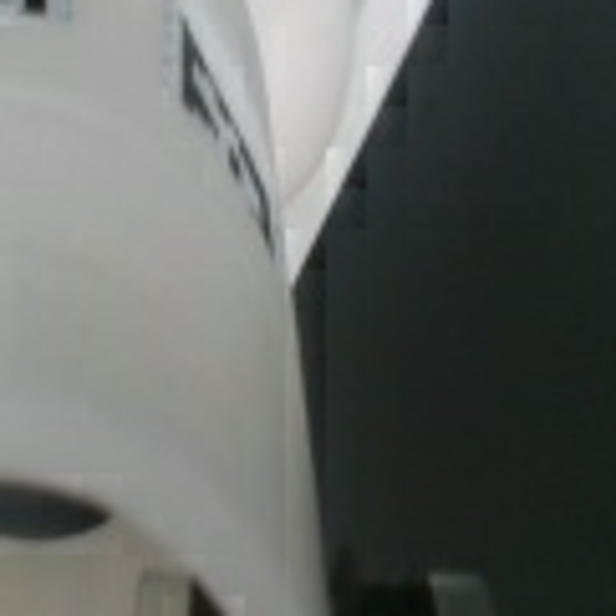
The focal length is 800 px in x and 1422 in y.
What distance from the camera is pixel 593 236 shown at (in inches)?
14.53

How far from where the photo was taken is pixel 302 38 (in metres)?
0.20

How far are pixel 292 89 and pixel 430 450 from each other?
20.5 cm

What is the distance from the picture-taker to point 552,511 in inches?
15.68

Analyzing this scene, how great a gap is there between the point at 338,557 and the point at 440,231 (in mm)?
104

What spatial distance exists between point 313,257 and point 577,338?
0.404ft

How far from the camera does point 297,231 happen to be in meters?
0.33

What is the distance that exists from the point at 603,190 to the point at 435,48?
0.08 meters

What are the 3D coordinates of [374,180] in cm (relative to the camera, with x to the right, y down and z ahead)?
(2.9, -3.2, 36.1)

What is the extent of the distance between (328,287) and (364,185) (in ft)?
0.10

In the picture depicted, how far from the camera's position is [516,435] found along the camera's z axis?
0.39 m

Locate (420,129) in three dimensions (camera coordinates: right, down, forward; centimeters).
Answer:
(4.9, -4.4, 35.6)

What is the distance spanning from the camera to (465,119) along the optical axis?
1.168 feet

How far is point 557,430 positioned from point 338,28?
221 mm

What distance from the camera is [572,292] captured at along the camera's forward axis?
37.4cm

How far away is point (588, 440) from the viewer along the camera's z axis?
391 millimetres

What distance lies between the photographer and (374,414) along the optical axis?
384 millimetres

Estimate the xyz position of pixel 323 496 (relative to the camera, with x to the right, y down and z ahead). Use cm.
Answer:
(0.7, 5.1, 39.2)
